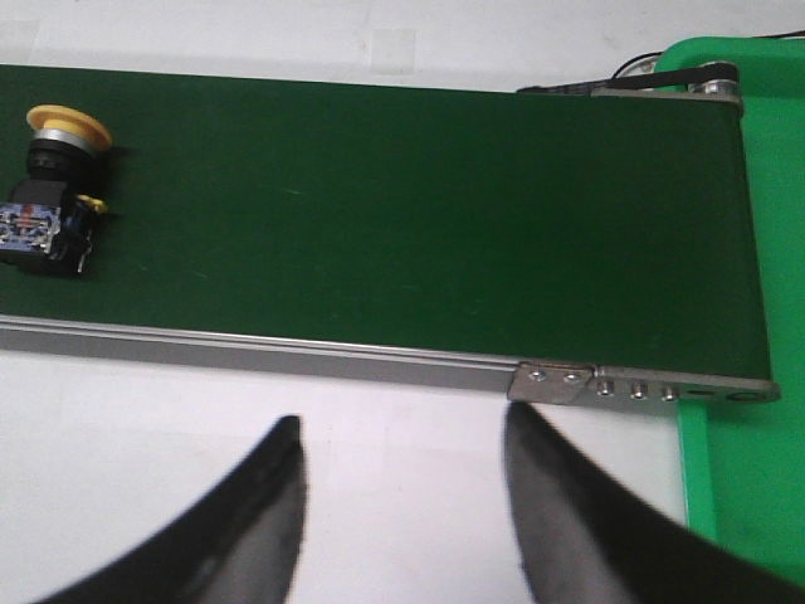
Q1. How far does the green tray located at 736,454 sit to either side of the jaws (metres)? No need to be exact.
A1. Roughly 0.17 metres right for the green tray located at 736,454.

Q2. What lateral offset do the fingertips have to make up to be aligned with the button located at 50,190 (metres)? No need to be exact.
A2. My estimate is 0.17 metres left.

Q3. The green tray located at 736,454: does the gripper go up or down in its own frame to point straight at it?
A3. In the gripper frame, pointing straight at the green tray located at 736,454 requires the gripper to move down.

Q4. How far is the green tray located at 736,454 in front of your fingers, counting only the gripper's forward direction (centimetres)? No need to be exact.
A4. The green tray located at 736,454 is 18 centimetres ahead.

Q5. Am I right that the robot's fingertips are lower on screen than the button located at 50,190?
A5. Yes.

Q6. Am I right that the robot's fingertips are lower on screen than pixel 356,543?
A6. No.

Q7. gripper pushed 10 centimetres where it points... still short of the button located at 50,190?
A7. Yes

